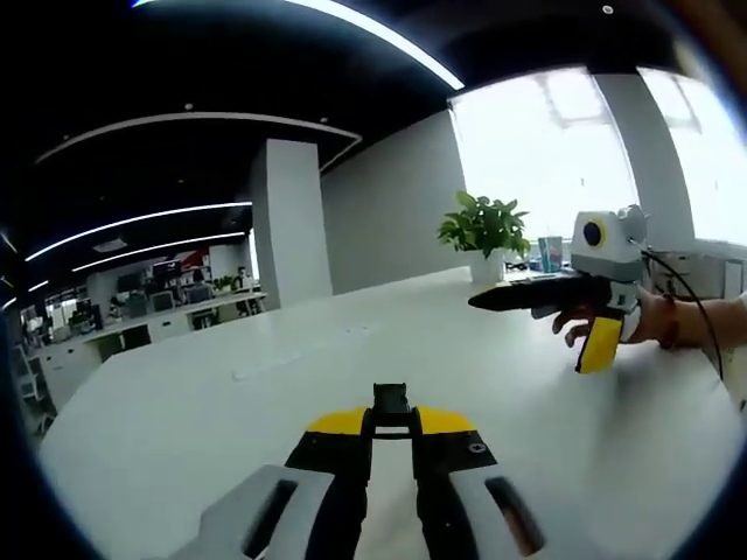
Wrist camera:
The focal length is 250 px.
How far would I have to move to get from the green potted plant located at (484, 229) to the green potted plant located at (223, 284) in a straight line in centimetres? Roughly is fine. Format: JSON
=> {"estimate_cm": 478}
